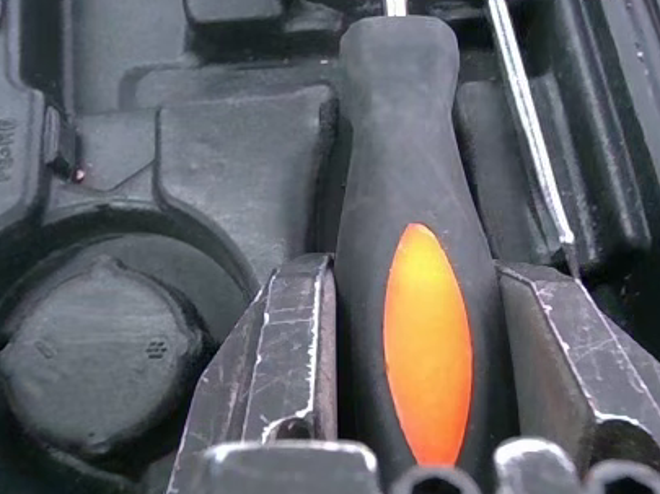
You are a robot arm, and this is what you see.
* **more distant: the surface at x=35, y=144 or the screwdriver at x=414, y=199:** The surface at x=35, y=144.
* **the surface at x=198, y=216 range from camera:** 12 centimeters.
* **the surface at x=173, y=70 ↔ the surface at x=108, y=414 distance:** 8 centimeters.
* **dist the screwdriver at x=414, y=199 to the surface at x=198, y=216:** 4 centimeters.
* **camera-to-surface at x=196, y=323 distance:** 11 centimeters.
* **the surface at x=173, y=70/the surface at x=418, y=48 farther from lens:** The surface at x=173, y=70.
